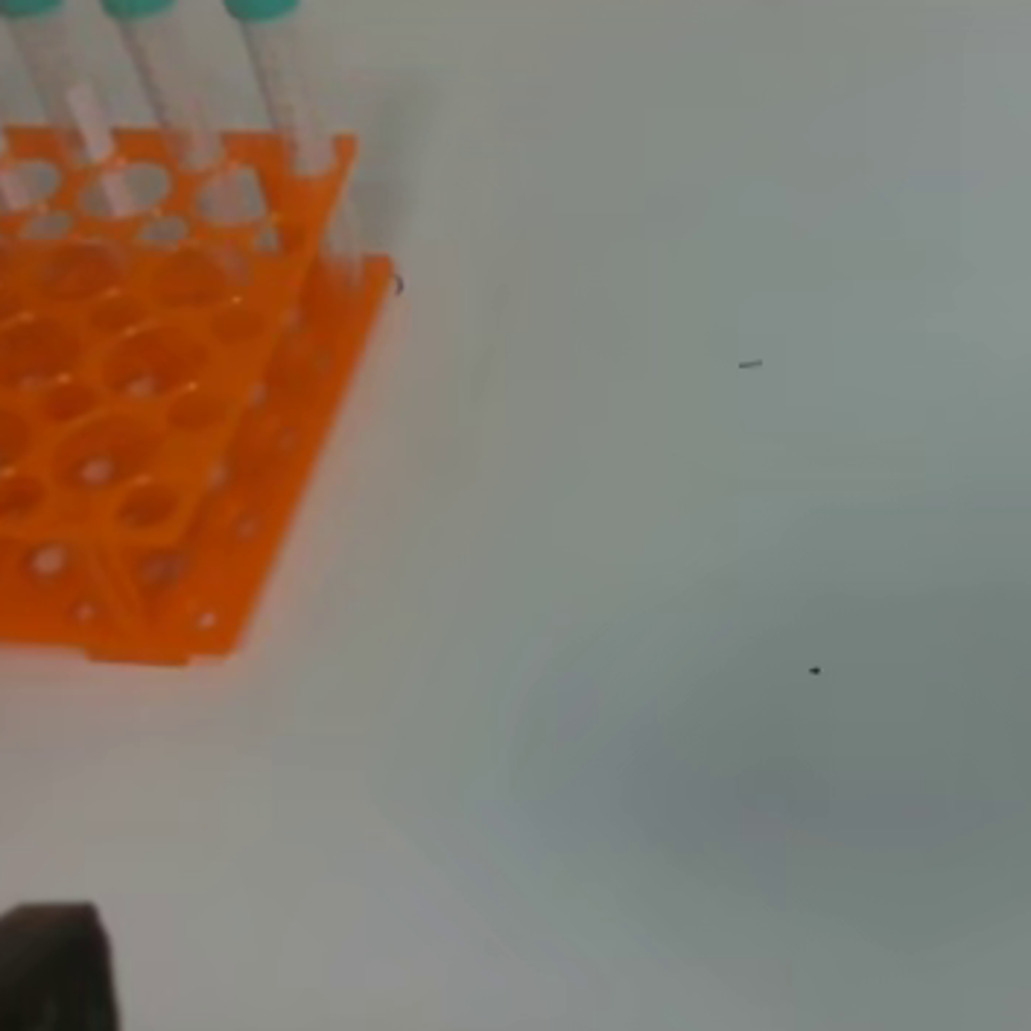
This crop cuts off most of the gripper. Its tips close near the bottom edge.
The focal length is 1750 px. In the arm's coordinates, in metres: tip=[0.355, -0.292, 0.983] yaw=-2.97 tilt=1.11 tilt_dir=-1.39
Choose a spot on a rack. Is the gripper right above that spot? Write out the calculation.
Rack: pixel (56, 454)
Spot straight below the gripper: below the picture
Gap right in the picture: about -0.186 m
Gap up in the picture: about 0.275 m
Picture right, in the arm's axes = (cos(yaw), sin(yaw)) = (cos(-2.97), sin(-2.97)) = (-0.985, -0.171)
Picture up, in the arm's axes = (-sin(yaw), cos(yaw)) = (0.171, -0.985)
Move = gap right * picture right + gap up * picture up = -0.186 * (-0.985, -0.171) + 0.275 * (0.171, -0.985) = (0.230, -0.239) m
Target = tip + move = (0.355, -0.292) + (0.230, -0.239) = (0.585, -0.531) m
Length of the move = sqrt(0.230^2 + (-0.239)^2) = 0.332 m
Lined up (within 0.02 m)? 0.332 >= 0.02, so no
